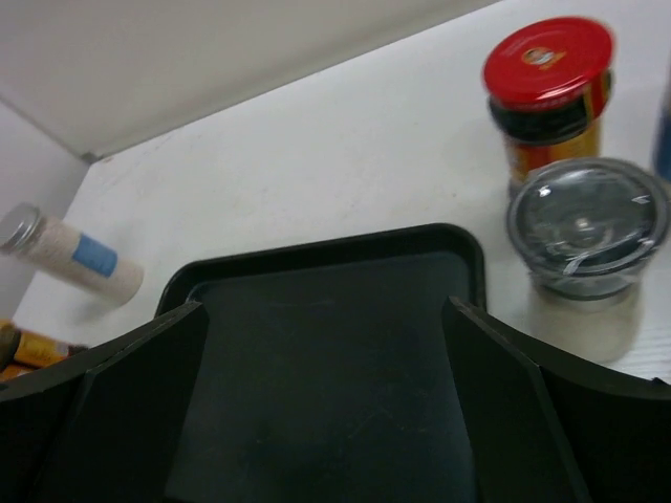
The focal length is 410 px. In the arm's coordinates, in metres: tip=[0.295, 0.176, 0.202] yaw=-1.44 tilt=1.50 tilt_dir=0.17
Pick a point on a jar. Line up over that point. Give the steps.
Jar: pixel (585, 252)
Spot straight below the gripper: (455, 419)
Offset right in the image ≈ 0.092 m
Offset up in the image ≈ 0.026 m
Image right, in the arm's axes = (cos(yaw), sin(yaw)) = (cos(-1.44), sin(-1.44)) = (0.130, -0.991)
Image up, in the arm's axes = (-sin(yaw), cos(yaw)) = (0.991, 0.130)
Move = offset right × image right + offset up × image up = 0.092 × (0.130, -0.991) + 0.026 × (0.991, 0.130) = (0.038, -0.088) m
New position = tip + move = (0.295, 0.176) + (0.038, -0.088) = (0.333, 0.088) m
Length of the move = √(0.038² + (-0.088)²) = 0.096 m
Lined up to begin with (within 0.02 m)? 0.096 ≥ 0.02, so no
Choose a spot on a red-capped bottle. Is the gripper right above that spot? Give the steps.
Red-capped bottle: pixel (547, 89)
Spot straight below the gripper: (455, 419)
Offset right in the image ≈ 0.107 m
Offset up in the image ≈ 0.123 m
Image right, in the arm's axes = (cos(yaw), sin(yaw)) = (cos(-1.44), sin(-1.44)) = (0.130, -0.991)
Image up, in the arm's axes = (-sin(yaw), cos(yaw)) = (0.991, 0.130)
Move = offset right × image right + offset up × image up = 0.107 × (0.130, -0.991) + 0.123 × (0.991, 0.130) = (0.136, -0.090) m
New position = tip + move = (0.295, 0.176) + (0.136, -0.090) = (0.431, 0.086) m
Length of the move = √(0.136² + (-0.090)²) = 0.163 m
Lined up (within 0.02 m)? 0.163 ≥ 0.02, so no
